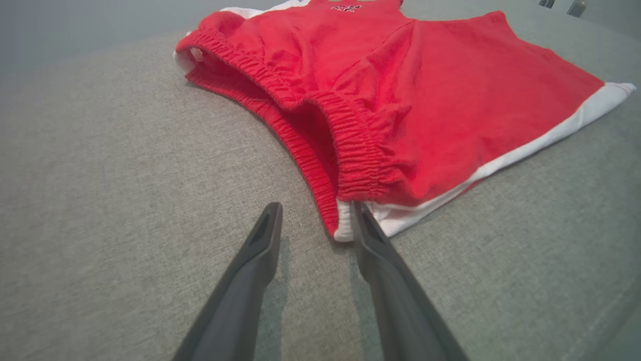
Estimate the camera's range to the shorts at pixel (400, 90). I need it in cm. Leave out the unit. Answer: 17.1
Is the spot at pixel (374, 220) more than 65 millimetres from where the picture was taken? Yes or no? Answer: Yes
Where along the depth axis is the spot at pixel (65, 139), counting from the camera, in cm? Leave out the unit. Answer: 15.2
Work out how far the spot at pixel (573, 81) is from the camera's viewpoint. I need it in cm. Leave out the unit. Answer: 21.8
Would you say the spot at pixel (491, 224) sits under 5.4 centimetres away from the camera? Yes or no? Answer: No
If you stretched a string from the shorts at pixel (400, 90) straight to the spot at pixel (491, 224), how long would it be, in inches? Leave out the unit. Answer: 4.1
